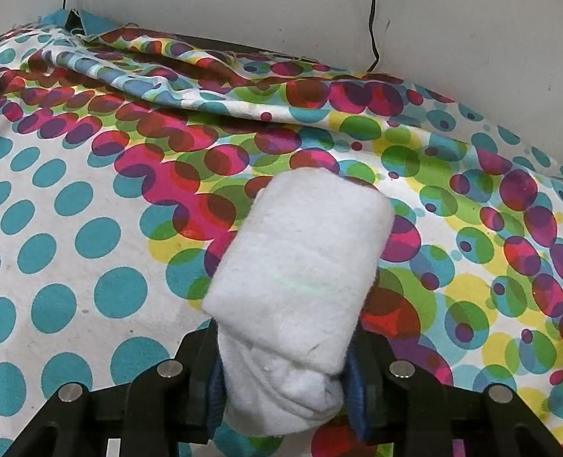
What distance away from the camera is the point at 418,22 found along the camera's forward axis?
0.708ft

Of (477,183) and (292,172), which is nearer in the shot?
(292,172)

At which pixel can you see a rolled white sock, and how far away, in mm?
(300, 281), 84 mm

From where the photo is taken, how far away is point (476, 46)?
207 millimetres

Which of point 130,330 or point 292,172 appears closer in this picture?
point 292,172

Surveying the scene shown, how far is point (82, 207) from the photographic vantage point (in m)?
0.158

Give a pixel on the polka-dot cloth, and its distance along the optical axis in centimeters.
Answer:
[29,265], 13.3 centimeters

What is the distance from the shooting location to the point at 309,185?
93mm

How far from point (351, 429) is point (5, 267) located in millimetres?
177

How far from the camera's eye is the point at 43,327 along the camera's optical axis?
0.116m

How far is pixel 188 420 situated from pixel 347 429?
6.7cm

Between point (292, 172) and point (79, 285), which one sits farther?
point (79, 285)

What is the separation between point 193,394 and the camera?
7.2 centimetres

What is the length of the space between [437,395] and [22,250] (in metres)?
0.188

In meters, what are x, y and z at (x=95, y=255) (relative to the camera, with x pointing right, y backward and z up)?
(-0.088, -0.141, -0.013)

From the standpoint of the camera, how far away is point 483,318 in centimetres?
13.5

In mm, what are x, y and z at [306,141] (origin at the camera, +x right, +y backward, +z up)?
(15, -201, 53)

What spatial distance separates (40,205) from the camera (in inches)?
6.12

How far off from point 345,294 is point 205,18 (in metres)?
0.320
